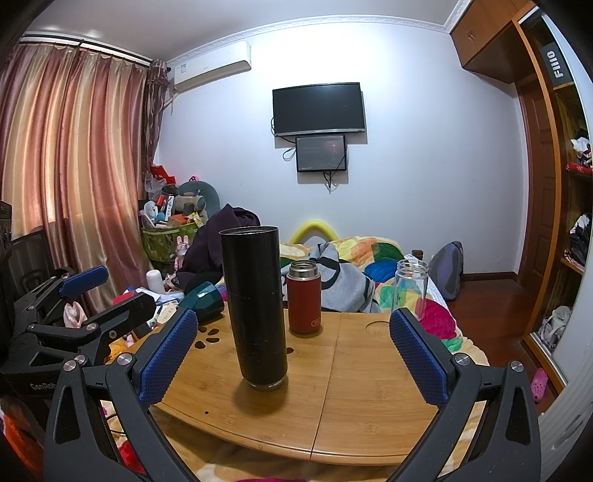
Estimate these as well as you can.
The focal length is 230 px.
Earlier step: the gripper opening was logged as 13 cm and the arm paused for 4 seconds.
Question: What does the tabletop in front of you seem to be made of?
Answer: The tabletop seems to be made of wood, possibly bamboo.

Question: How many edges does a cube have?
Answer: A cube has 12 edges.

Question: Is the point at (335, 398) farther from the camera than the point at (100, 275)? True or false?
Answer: true

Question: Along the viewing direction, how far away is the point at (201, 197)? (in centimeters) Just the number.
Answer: 190.4

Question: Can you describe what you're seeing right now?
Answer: I see a bedroom with several drink containers standing on a low table, a cluttered bed behind it, striped curtains on the left, open shelves on the right, and screens and an air conditioner mounted on the wall.

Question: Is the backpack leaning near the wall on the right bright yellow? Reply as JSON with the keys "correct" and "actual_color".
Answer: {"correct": false, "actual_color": "dark grey"}

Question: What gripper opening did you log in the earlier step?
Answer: The gripper opening was logged as 13 cm.

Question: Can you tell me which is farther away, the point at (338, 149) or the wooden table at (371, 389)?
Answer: point at (338, 149)

